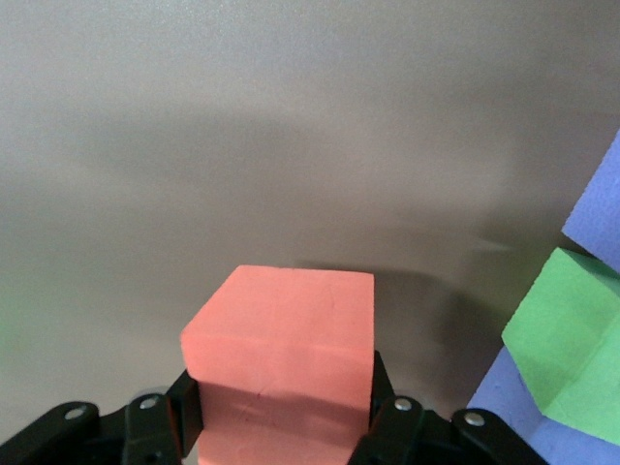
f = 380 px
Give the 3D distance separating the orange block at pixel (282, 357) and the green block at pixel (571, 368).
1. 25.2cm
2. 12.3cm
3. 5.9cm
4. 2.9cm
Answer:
2
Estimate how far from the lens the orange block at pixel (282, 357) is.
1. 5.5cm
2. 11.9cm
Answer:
2
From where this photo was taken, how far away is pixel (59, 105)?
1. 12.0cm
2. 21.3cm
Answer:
2
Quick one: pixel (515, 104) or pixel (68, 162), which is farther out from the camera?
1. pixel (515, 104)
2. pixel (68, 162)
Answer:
2
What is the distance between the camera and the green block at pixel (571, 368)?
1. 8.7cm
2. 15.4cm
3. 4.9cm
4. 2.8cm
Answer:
2
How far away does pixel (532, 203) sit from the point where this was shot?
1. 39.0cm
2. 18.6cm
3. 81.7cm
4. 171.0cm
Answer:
2
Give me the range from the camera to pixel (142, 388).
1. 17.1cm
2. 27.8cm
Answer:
2
